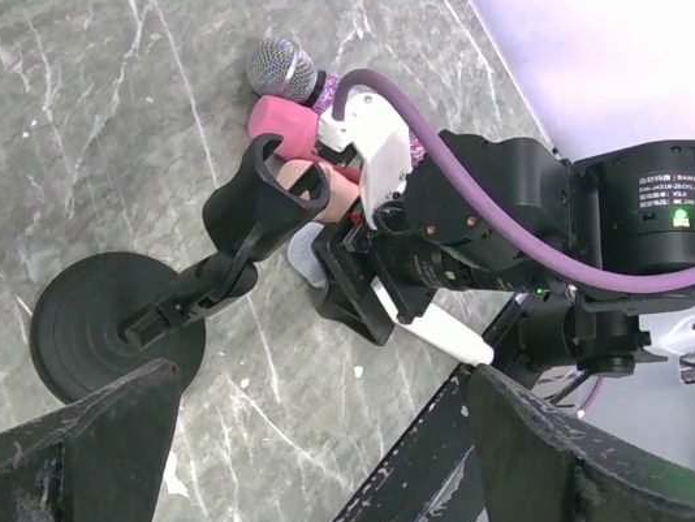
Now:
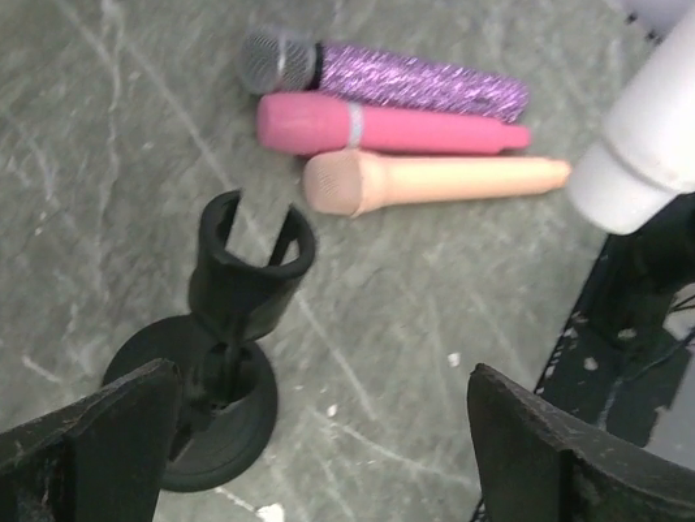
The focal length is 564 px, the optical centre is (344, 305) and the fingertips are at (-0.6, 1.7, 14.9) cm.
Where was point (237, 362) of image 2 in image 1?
[242, 268]
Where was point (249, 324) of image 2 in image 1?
[260, 240]
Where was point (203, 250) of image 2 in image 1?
[248, 168]
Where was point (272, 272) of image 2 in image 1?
[297, 200]
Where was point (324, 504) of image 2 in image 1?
[215, 465]
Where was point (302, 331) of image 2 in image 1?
[238, 305]
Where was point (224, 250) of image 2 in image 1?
[266, 172]
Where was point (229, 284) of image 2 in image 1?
[258, 198]
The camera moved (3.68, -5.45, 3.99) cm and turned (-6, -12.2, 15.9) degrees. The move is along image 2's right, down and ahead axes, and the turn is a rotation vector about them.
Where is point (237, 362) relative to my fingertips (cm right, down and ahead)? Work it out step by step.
Same point in image 1: (242, 268)
Lens distortion: small
Without the rotation = (242, 268) rotated by (6, 12.2, -15.9) degrees = (347, 223)
Parallax in y = 223 - 362 = -139 px
Pixels from centre = 223 - 305 = -82 px
Depth = (focal length * move down - pixels from centre * move ahead) / parallax = (564 * (-5.45) - (-82) * 3.99) / (-139) = (-3073.8 - (-327.18)) / (-139) = -2746.62 / (-139) = 19.8 cm
Right of the camera = (x - centre x) * depth / focal length = (237 - 344) * 19.8 / 564 = -3.8 cm
Down from the camera = (y - centre y) * depth / focal length = (362 - 305) * 19.8 / 564 = 2.0 cm
From the fingertips = (right, down, depth) - fingertips = (-3.8, 2.0, 19.8) - (-0.6, 1.7, 14.9) = (-3.2, 0.3, 4.9) cm
Is that point where the fingertips would close? no
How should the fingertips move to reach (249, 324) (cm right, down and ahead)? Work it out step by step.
Same point in image 1: (260, 240)
Lens distortion: small
Without the rotation = (260, 240) rotated by (6, 12.2, -15.9) degrees = (356, 190)
Parallax in y = 190 - 324 = -134 px
Pixels from centre = 190 - 305 = -115 px
Depth = (focal length * move down - pixels from centre * move ahead) / parallax = (564 * (-5.45) - (-115) * 3.99) / (-134) = (-3073.8 - (-458.85)) / (-134) = -2614.95 / (-134) = 19.5 cm
Right of the camera = (x - centre x) * depth / focal length = (249 - 344) * 19.5 / 564 = -3.3 cm
Down from the camera = (y - centre y) * depth / focal length = (324 - 305) * 19.5 / 564 = 0.7 cm
From the fingertips = (right, down, depth) - fingertips = (-3.3, 0.7, 19.5) - (-0.6, 1.7, 14.9) = (-2.7, -1.0, 4.6) cm
Is that point where the fingertips would close? no
